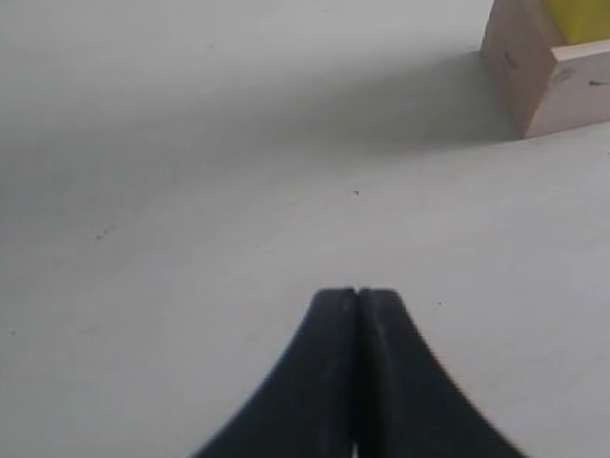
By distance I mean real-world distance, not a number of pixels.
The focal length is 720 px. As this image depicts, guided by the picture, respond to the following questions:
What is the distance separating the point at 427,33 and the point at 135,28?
204 mm

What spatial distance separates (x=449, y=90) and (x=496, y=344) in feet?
0.57

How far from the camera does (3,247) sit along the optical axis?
16.95 inches

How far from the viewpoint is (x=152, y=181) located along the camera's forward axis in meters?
0.45

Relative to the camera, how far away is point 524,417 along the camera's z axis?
0.38 metres

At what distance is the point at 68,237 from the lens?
1.418 ft

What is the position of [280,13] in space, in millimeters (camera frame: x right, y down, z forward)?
(-18, -154, 508)

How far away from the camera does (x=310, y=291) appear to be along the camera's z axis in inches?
16.18

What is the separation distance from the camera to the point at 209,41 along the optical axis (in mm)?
498

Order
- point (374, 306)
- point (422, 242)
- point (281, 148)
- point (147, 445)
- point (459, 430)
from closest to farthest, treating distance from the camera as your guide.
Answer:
point (459, 430) → point (374, 306) → point (147, 445) → point (422, 242) → point (281, 148)

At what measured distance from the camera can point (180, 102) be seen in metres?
0.47

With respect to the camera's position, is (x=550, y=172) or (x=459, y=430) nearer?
(x=459, y=430)

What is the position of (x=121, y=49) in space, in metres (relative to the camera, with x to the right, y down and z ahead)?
(-0.125, -0.123, 0.496)

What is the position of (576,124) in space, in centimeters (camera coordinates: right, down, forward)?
(17.5, -6.7, 45.2)

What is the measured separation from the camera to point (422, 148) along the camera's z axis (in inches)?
17.80

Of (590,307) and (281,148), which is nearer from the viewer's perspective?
(590,307)

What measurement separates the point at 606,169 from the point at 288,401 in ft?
1.34

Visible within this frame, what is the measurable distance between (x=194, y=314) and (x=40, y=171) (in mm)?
138

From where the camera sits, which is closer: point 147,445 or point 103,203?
point 147,445

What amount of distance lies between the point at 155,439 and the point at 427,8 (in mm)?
334

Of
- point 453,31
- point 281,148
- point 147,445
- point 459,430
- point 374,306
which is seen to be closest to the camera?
point 459,430

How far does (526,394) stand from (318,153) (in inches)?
7.28

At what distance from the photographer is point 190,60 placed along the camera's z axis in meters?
0.49
